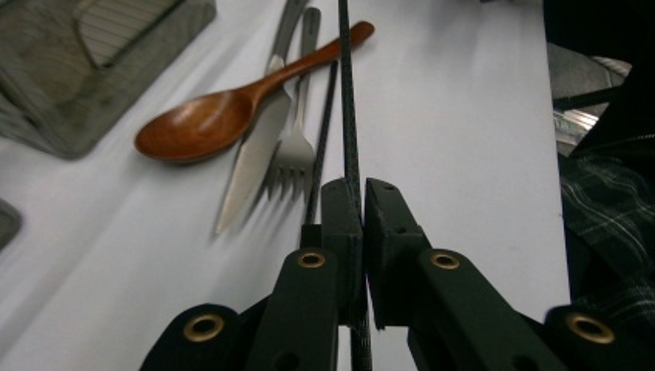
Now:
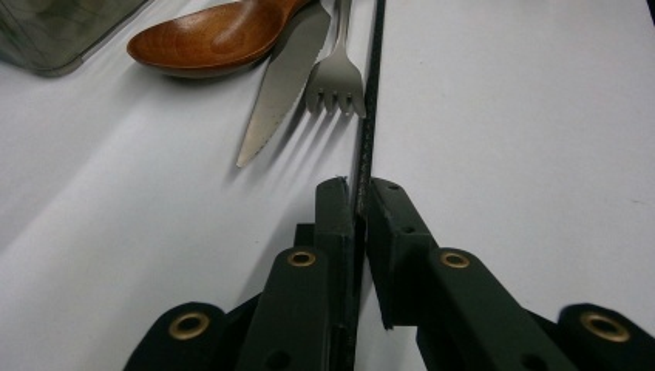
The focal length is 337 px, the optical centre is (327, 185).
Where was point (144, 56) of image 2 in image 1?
[145, 147]
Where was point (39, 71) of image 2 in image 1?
[64, 156]
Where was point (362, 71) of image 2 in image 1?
[313, 146]
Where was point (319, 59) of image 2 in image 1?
[280, 138]
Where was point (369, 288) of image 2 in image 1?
hidden
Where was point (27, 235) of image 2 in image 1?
[64, 289]
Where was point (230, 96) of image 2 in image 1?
[211, 172]
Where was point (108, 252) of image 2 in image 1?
[123, 300]
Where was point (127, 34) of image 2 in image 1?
[130, 121]
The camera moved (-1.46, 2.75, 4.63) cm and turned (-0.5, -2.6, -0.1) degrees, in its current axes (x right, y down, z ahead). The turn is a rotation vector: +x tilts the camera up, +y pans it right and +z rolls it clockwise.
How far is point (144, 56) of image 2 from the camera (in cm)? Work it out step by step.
In image 1: (145, 147)
Lens distortion: small
Without the rotation = (145, 147) rotated by (0.5, 2.6, 0.1) degrees = (164, 145)
Shift in y = 145 - 56 = 89 px
Pixels from centre = 145 - 185 = -40 px
Depth = (focal length * move down - pixels from centre * move ahead) / shift = (337 * 2.75 - (-40) * 4.63) / 89 = (926.75 - (-185.2)) / 89 = 1111.95 / 89 = 12.5 cm
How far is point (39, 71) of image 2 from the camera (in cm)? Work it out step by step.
In image 1: (64, 156)
Lens distortion: small
Without the rotation = (64, 156) rotated by (0.5, 2.6, 0.1) degrees = (88, 154)
Shift in y = 154 - 71 = 83 px
Pixels from centre = 154 - 185 = -31 px
Depth = (focal length * move down - pixels from centre * move ahead) / shift = (337 * 2.75 - (-31) * 4.63) / 83 = (926.75 - (-143.53)) / 83 = 1070.28 / 83 = 12.9 cm
